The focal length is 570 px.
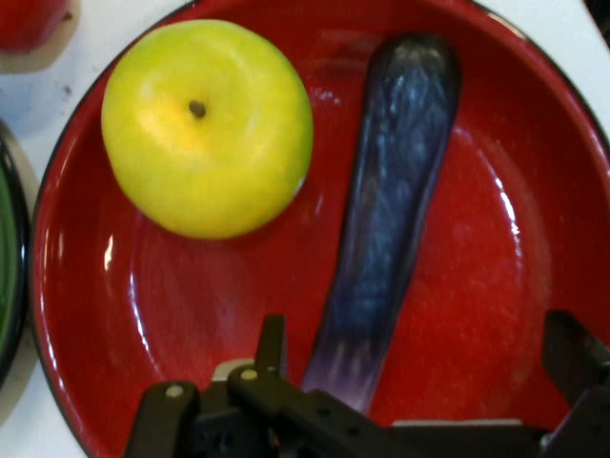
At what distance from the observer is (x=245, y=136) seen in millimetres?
206

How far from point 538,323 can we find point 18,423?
0.790 feet

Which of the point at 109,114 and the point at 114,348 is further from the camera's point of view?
the point at 114,348

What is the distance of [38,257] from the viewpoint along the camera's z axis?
0.240m

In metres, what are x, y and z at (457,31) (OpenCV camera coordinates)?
(0.062, -0.081, 0.239)

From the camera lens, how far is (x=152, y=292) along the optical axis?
10.57 inches

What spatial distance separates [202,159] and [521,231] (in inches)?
5.67

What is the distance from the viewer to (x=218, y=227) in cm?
21.8

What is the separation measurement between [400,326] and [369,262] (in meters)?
0.051

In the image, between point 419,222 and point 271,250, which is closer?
point 419,222

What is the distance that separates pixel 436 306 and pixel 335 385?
6.3cm

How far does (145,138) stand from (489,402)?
179mm

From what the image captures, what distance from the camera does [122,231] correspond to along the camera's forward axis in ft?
0.873

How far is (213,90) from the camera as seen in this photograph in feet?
0.678

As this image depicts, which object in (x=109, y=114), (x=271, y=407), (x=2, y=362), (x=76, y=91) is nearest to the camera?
(x=271, y=407)

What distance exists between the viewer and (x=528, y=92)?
242 millimetres

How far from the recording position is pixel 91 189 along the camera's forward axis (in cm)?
25.3

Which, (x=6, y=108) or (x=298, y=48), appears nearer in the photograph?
(x=298, y=48)

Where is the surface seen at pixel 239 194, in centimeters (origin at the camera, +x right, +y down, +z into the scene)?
(-2.4, -1.2, 20.9)

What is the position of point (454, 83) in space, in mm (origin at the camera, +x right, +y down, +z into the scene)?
(60, -59, 235)

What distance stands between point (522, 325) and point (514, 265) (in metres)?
0.026

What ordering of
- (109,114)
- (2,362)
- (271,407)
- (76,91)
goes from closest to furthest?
(271,407)
(109,114)
(2,362)
(76,91)

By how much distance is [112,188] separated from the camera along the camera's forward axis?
260 millimetres
